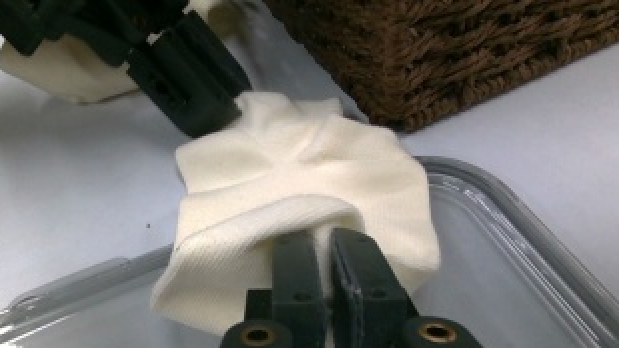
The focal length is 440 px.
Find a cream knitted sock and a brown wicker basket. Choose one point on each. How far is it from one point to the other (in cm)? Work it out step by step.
Cream knitted sock: pixel (307, 171), depth ≈ 14.2 cm
Brown wicker basket: pixel (419, 55), depth ≈ 14.2 cm
Offset across the image ≈ 5.3 cm
Depth offset = 14.2 - 14.2 = 0.0 cm
Total distance = √(offset across the image² + depth offset²) = √(5.3² + 0.0²) = 5.3 cm
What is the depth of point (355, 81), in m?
0.169
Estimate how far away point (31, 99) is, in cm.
22.5
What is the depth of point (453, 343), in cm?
6.6
